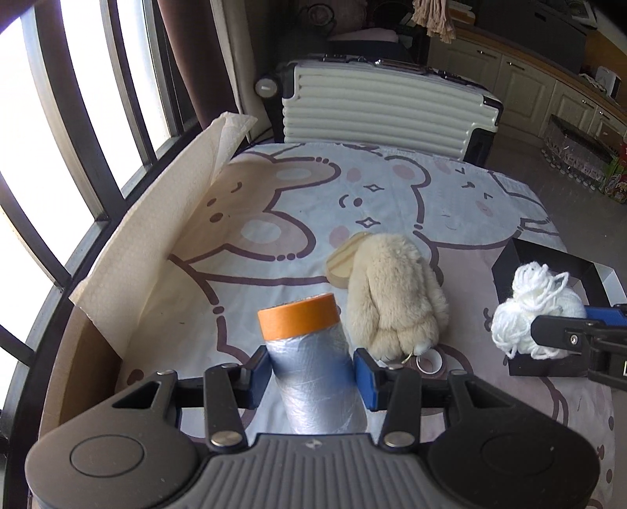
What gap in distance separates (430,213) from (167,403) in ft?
1.609

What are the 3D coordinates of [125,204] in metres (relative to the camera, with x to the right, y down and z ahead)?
(-0.329, -0.145, 0.425)

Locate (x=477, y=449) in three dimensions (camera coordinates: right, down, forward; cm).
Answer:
(3.8, 3.7, 5.2)

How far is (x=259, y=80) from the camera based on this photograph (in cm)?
49.2

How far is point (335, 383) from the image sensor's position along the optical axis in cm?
13.8

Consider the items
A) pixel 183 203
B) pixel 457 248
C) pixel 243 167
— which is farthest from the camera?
pixel 243 167

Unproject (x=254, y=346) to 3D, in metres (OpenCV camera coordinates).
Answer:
(-0.068, 0.069, 0.333)

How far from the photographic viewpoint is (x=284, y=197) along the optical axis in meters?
0.493

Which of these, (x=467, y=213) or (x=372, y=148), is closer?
(x=467, y=213)

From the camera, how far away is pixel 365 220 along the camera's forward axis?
0.451 meters

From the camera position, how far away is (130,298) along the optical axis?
308 millimetres

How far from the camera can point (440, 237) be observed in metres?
0.433

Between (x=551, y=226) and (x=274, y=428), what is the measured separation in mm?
656

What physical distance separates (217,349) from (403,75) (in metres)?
0.601

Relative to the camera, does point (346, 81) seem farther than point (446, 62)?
No

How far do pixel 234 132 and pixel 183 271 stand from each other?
28.6 centimetres

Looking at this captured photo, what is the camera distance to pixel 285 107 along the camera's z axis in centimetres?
54.6

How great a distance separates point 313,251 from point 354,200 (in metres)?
0.139

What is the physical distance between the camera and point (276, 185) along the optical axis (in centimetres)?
51.8

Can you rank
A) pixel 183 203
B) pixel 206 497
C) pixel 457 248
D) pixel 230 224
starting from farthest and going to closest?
pixel 230 224 > pixel 457 248 > pixel 183 203 > pixel 206 497

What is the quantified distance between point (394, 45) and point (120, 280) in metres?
0.814

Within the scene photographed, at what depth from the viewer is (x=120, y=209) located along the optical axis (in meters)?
0.416

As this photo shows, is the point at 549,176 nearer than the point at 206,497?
No
